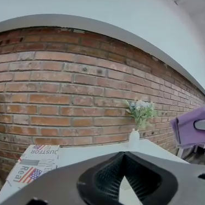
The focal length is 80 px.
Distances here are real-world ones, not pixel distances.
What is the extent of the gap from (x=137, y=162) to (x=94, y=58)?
0.535 meters

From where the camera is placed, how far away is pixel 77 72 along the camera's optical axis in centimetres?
46.6

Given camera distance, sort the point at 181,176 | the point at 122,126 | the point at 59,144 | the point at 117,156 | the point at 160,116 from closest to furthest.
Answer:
the point at 181,176 < the point at 117,156 < the point at 59,144 < the point at 122,126 < the point at 160,116

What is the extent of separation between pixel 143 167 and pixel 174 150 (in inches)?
50.90

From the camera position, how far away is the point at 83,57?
1.540 feet

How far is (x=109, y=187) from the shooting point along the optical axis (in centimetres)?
6.0

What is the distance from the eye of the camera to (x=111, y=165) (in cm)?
7.1

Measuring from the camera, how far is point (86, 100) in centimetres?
48.2

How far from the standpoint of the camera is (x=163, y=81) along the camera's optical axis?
628 mm

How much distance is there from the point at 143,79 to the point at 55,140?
2.344 feet

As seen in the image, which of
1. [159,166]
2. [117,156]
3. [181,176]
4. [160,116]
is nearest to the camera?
[181,176]

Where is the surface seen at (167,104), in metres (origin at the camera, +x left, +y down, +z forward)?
(-0.633, 0.008, 0.653)

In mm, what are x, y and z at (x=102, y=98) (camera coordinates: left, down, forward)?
(-3, -23, 503)

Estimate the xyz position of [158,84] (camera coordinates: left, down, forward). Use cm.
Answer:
(-46.9, -17.1, 61.1)

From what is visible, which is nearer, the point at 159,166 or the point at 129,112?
the point at 159,166

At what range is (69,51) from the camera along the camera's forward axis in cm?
45.0

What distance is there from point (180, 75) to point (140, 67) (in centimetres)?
64.0

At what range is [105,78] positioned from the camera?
504 mm

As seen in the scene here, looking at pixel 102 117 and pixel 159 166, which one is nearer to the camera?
pixel 159 166

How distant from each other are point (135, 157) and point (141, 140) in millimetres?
585

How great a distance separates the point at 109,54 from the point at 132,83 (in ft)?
0.801

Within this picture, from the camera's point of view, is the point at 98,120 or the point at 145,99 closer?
the point at 98,120

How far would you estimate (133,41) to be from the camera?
450 millimetres
